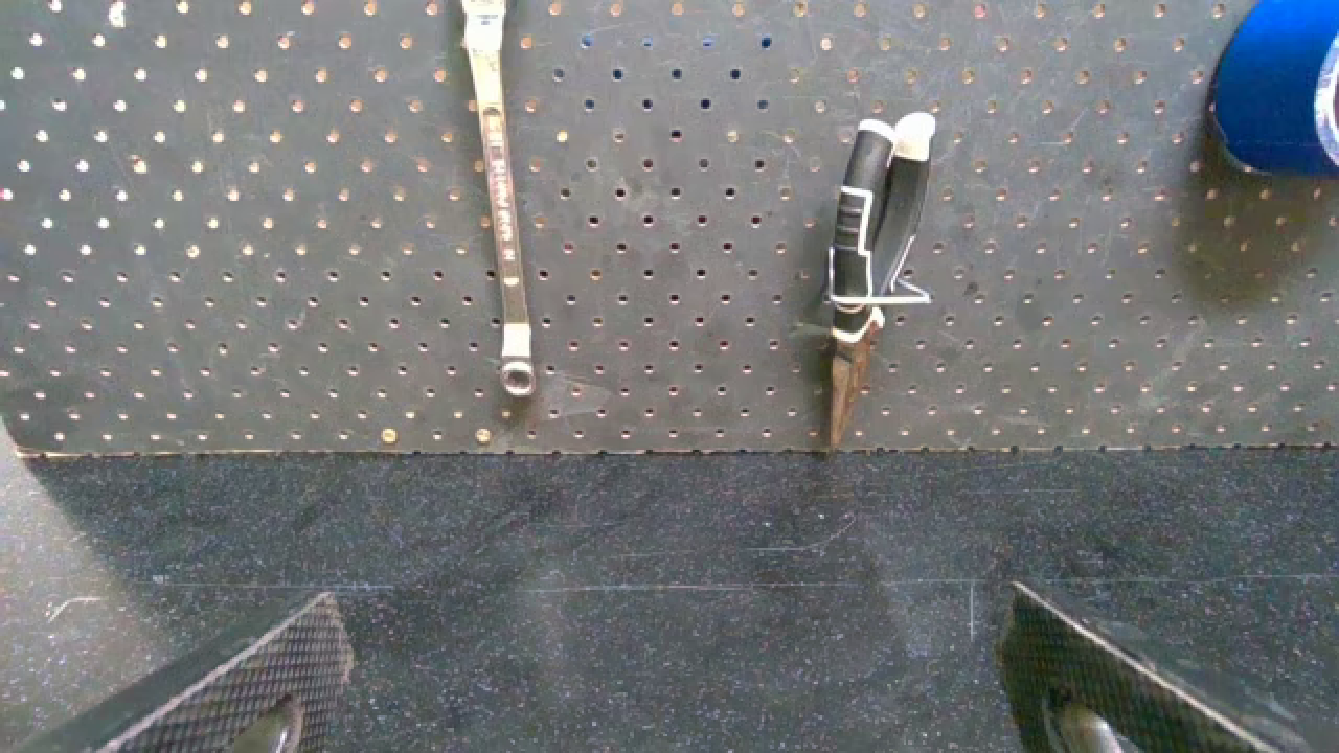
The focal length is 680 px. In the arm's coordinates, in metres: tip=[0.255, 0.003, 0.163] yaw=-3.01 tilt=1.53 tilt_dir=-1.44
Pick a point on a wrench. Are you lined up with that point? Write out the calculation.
Wrench: at (505, 210)
Where the gripper would land if lowered vertically: below the picture
Gap right in the picture ≈ -0.085 m
Gap up in the picture ≈ 0.239 m
Picture right, in the arm's axes = (cos(yaw), sin(yaw)) = (cos(-3.01), sin(-3.01)) = (-0.991, -0.131)
Picture up, in the arm's axes = (-sin(yaw), cos(yaw)) = (0.131, -0.991)
Move = gap right × picture right + gap up × picture up = -0.085 × (-0.991, -0.131) + 0.239 × (0.131, -0.991) = (0.116, -0.226) m
New position = tip + move = (0.255, 0.003) + (0.116, -0.226) = (0.371, -0.223) m
Distance to move = √(0.116² + (-0.226)²) = 0.254 m
Lined up (within 0.02 m)? 0.254 ≥ 0.02, so no
